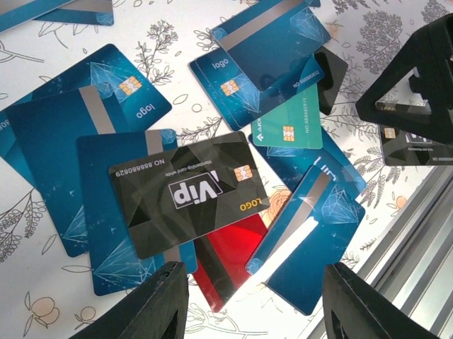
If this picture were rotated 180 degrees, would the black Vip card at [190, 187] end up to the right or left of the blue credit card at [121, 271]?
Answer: left
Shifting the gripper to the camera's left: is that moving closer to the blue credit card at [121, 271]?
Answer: yes
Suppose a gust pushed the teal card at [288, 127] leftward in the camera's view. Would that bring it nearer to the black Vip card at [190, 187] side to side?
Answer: yes
